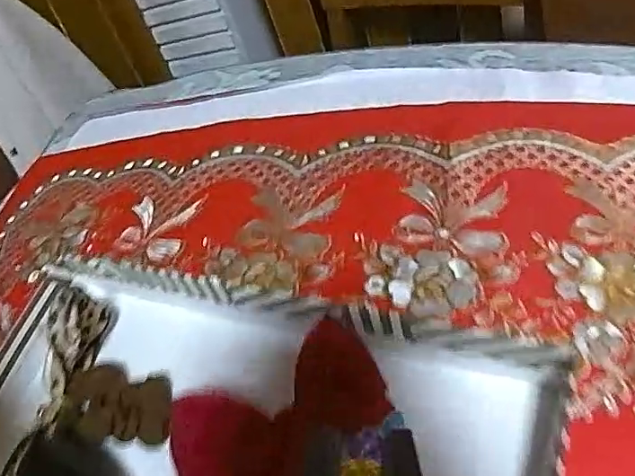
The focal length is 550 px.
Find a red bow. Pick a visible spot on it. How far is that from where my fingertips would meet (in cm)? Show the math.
Where the fingertips would meet: pixel (356, 453), depth ≈ 12.9 cm
Red bow: pixel (224, 440), depth ≈ 24.4 cm
Forward = object depth − fingertip depth = 24.4 − 12.9 = 11.5 cm
Right of the fingertips ≈ -6.0 cm
Down from the fingertips ≈ 2.7 cm
Distance = √(forward² + right² + down²) = √(11.5² + (-6.0)² + 2.7²) = 13.2 cm
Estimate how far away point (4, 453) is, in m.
0.300
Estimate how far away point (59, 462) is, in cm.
24.1
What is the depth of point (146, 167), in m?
0.445
